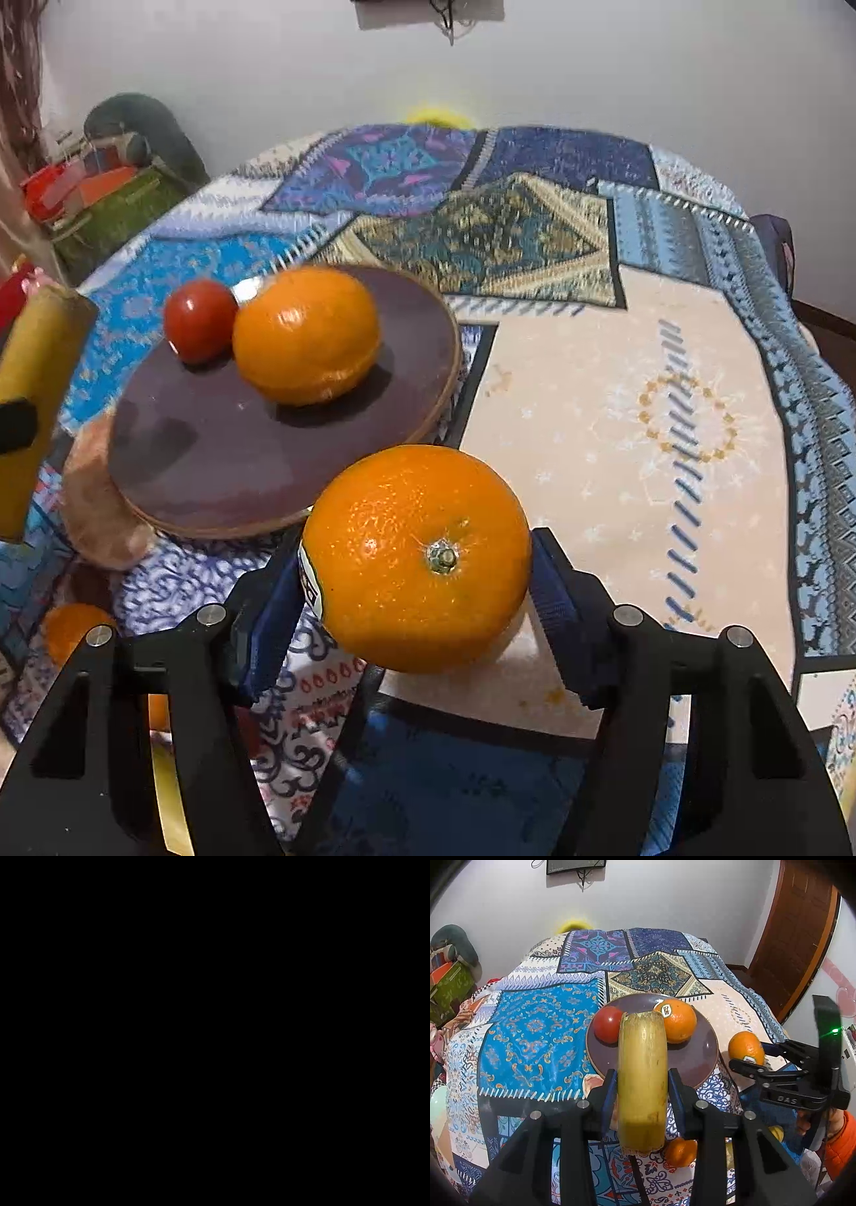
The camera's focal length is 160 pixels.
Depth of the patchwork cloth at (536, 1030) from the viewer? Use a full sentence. From the lens, the patchwork cloth at (536, 1030) is about 22.4 centimeters away.
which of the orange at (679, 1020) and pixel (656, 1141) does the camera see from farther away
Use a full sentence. Checking the orange at (679, 1020) against pixel (656, 1141), the farther from the camera turns out to be the orange at (679, 1020).
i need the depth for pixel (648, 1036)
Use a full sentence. The distance between the lens and pixel (648, 1036) is 11.0 centimeters.
